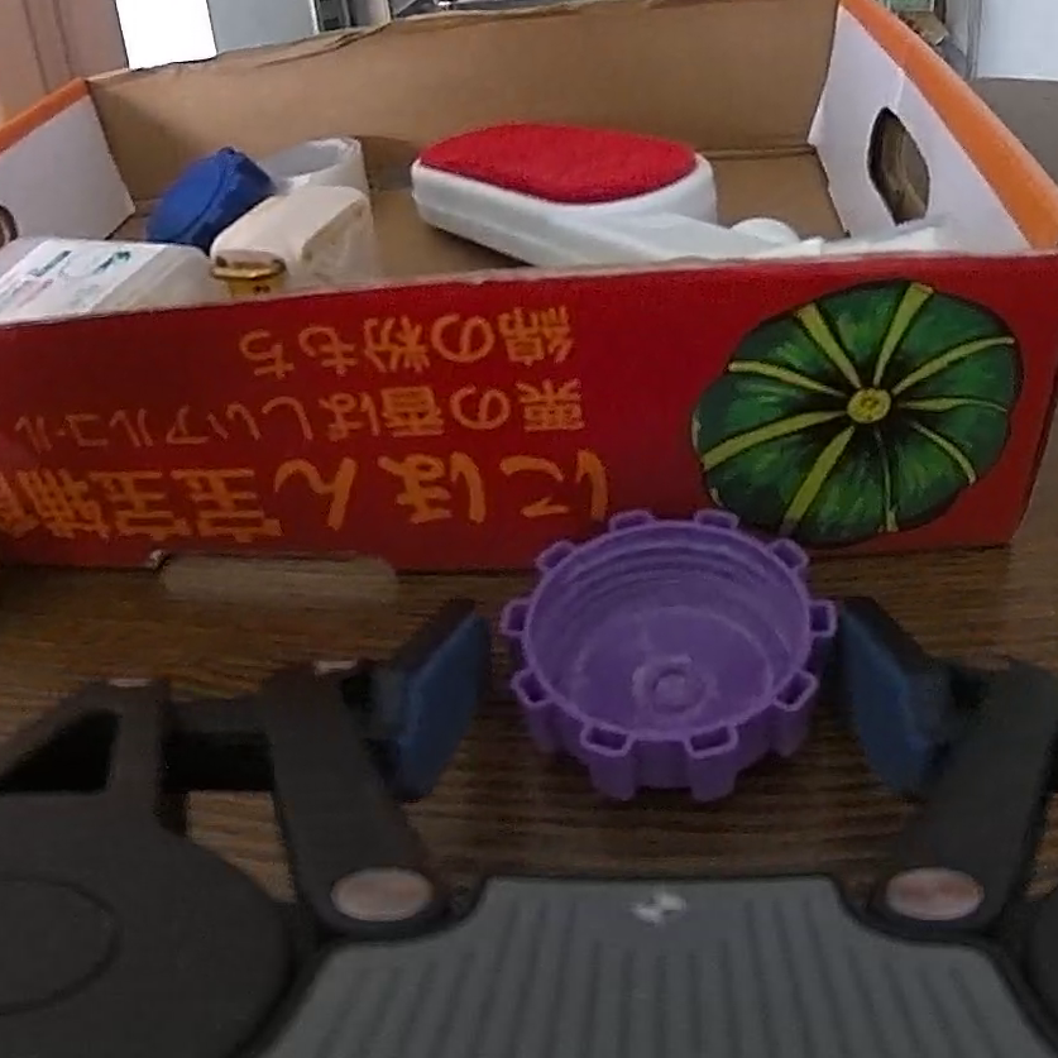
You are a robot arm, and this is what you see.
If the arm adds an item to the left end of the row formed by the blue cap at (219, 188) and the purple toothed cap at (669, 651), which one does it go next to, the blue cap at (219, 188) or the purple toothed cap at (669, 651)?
The blue cap.
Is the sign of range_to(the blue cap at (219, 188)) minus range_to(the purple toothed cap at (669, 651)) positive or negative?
Positive.
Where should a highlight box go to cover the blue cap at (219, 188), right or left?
Left.
